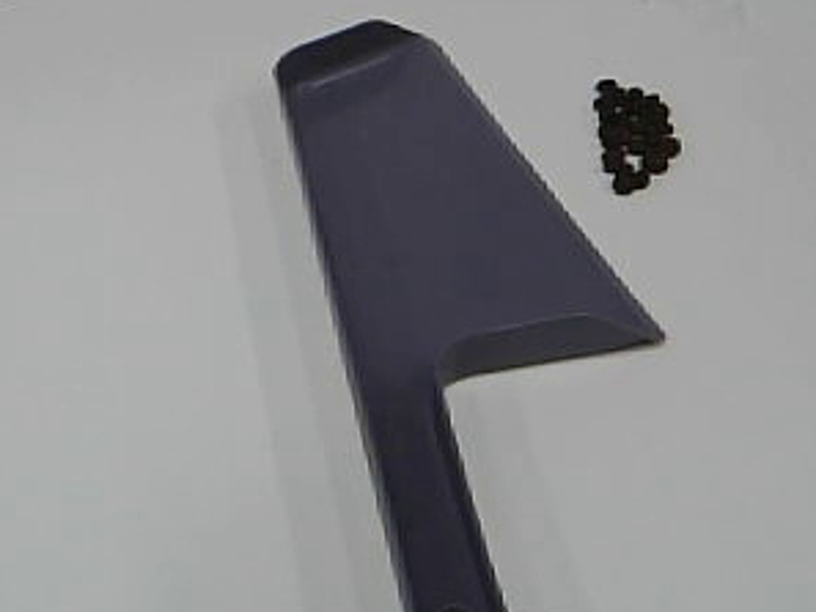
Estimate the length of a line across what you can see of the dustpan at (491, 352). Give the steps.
Actual size ≈ 11.3 cm
Opposite edges: (349, 386), (646, 315)
Size in pixels = sqrt((646 - 349)^2 + (386 - 315)^2) = 305 px
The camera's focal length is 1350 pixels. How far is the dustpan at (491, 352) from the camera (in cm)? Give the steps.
Distance = focal length * actual size / size in pixels = 1350 * 11.3 / 305 = 50.0 cm
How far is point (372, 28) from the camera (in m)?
0.619
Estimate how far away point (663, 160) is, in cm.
55.6
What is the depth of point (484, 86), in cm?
60.9
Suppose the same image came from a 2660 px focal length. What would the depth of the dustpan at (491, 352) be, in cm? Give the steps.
Distance = focal length * actual size / size in pixels = 2660 * 11.3 / 305 = 98.6 cm
